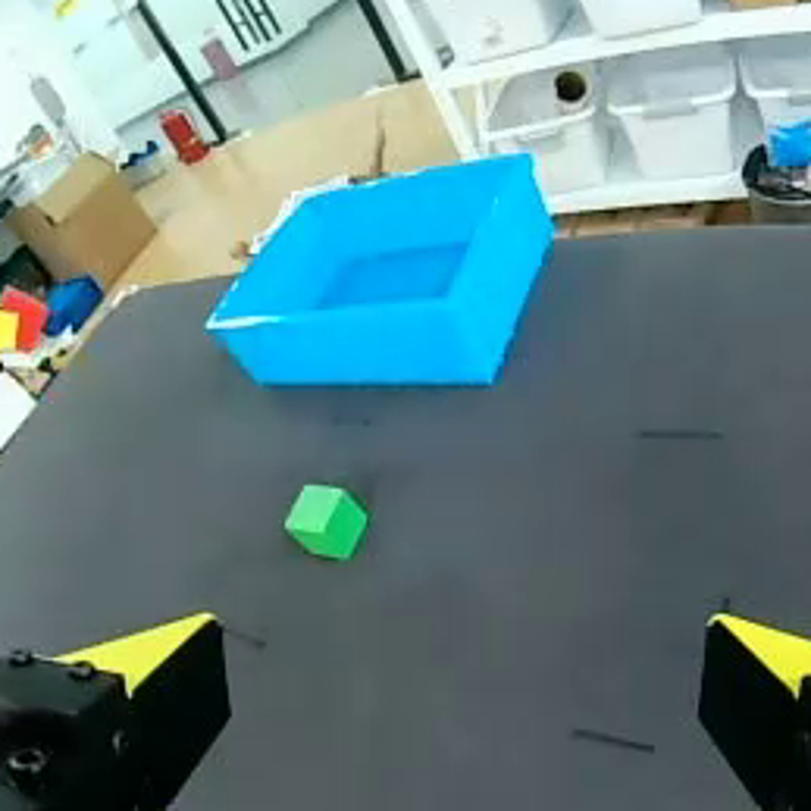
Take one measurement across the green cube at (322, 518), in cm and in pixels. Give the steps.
Physical size ~ 4.5 cm
Edges: (292, 503), (362, 538)
Apparent size = sqrt((362 - 292)**2 + (538 - 503)**2) = 78 px
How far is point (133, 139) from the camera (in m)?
4.29
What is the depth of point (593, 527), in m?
0.32
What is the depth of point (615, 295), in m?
0.43
